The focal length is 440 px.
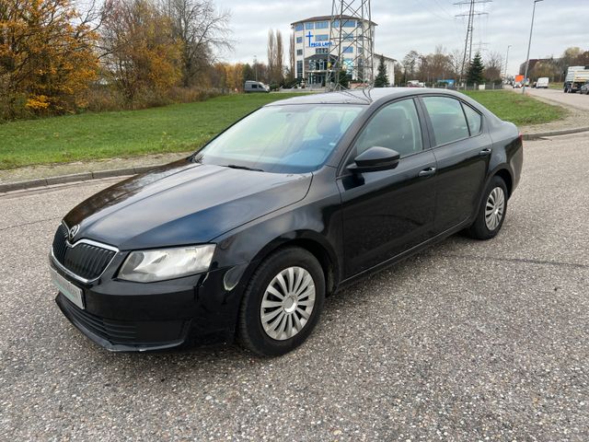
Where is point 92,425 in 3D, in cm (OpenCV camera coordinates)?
(-100, 101, 219)

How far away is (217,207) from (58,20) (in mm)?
26073

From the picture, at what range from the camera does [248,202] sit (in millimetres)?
2559

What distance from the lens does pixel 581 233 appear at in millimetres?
4746

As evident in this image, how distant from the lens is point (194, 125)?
19000 mm

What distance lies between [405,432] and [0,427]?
1982mm

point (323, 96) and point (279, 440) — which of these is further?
point (323, 96)

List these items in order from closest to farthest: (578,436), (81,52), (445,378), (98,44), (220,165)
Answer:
(578,436) < (445,378) < (220,165) < (81,52) < (98,44)

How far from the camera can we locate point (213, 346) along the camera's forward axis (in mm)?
2443

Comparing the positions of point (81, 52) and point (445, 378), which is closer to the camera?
point (445, 378)

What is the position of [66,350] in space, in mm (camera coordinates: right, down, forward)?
(-1458, 827, 2832)

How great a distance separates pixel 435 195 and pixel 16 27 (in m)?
24.8

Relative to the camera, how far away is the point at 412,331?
2947 millimetres

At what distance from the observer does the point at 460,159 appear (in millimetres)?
3883

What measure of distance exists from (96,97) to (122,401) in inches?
1153

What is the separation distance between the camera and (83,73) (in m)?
25.5

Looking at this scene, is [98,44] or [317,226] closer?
[317,226]

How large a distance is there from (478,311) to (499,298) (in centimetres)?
30

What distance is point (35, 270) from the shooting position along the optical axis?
4.12 meters

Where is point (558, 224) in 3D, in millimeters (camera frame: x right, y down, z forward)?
(3023, 37, 5074)

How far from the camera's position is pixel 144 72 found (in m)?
34.0

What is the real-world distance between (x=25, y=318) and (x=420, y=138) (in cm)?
333

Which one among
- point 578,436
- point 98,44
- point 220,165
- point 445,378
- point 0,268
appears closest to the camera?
point 578,436
